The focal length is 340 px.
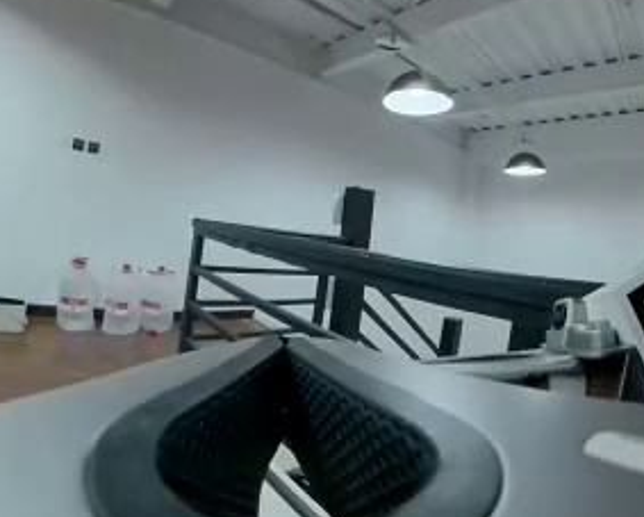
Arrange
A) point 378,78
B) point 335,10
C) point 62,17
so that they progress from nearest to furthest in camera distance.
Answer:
point 62,17, point 335,10, point 378,78

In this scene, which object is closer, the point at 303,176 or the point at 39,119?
the point at 39,119

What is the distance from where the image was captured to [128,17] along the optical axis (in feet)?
6.51

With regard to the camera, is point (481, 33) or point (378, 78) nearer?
point (481, 33)

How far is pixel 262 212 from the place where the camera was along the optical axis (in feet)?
10.34

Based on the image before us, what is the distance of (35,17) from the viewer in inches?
61.33

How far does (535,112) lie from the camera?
169.23 inches

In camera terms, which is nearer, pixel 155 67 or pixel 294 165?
pixel 155 67

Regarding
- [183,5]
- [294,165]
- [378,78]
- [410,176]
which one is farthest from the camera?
[410,176]

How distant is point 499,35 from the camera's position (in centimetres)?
259.7

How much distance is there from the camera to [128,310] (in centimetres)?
231.7

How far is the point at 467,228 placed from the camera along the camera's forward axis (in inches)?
226.95

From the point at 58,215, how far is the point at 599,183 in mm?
6247

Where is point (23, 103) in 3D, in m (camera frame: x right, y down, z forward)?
(-2.097, -0.995, 1.713)

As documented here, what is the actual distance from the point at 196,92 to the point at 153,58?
463 millimetres

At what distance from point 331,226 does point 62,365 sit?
2.77 m

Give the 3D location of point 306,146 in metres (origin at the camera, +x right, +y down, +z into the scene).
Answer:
(-0.149, -1.119, 3.326)

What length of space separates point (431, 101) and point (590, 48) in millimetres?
2096

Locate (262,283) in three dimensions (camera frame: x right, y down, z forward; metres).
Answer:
(-0.550, 0.244, 3.238)

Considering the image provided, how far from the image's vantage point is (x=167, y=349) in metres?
2.27

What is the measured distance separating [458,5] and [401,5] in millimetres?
541

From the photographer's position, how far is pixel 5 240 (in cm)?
185.8

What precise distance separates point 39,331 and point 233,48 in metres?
2.75
